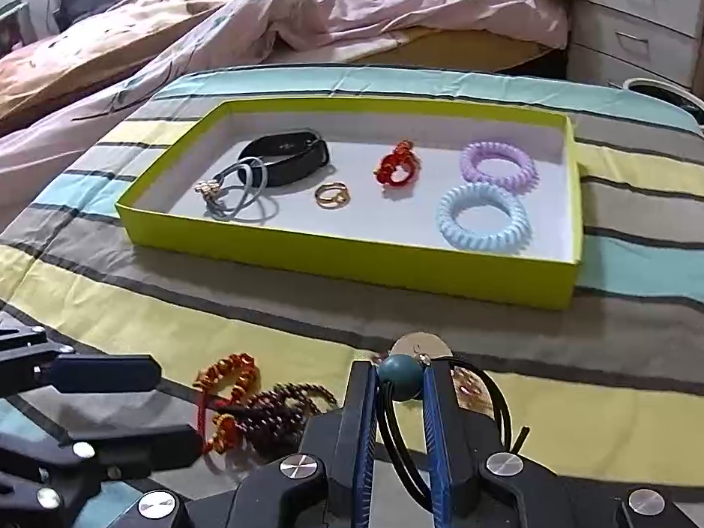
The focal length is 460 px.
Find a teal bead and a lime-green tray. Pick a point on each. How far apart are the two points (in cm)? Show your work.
Teal bead: pixel (400, 368), depth ~ 12.2 cm
Lime-green tray: pixel (530, 280), depth ~ 20.9 cm
Offset in the image plane ~ 6.5 cm
Depth offset = 20.9 - 12.2 = 8.7 cm
Distance = sqrt(offset in the image plane**2 + depth offset**2) = sqrt(6.5**2 + 8.7**2) = 10.9 cm
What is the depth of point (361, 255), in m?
0.225
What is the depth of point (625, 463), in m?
0.161
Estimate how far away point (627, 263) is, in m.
0.237
